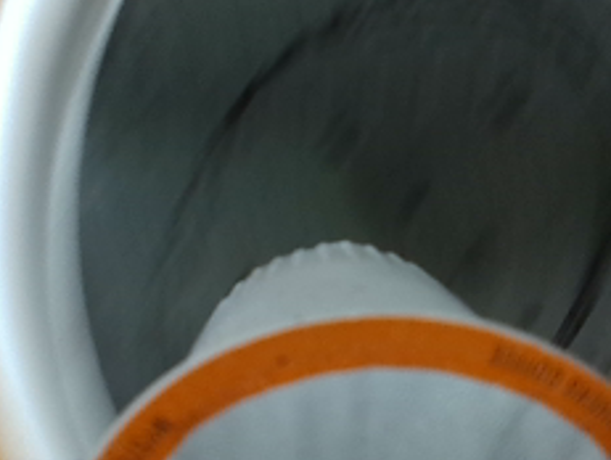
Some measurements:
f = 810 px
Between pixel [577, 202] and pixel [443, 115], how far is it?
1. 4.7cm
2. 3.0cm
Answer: 2
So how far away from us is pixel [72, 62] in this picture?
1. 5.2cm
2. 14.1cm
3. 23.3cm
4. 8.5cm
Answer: 2
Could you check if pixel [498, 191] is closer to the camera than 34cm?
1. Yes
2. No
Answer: 1
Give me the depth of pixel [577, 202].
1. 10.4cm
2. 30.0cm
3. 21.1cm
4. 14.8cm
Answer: 4
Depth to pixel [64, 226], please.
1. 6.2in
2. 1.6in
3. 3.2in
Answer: 1
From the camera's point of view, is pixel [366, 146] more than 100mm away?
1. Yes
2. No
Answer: 1
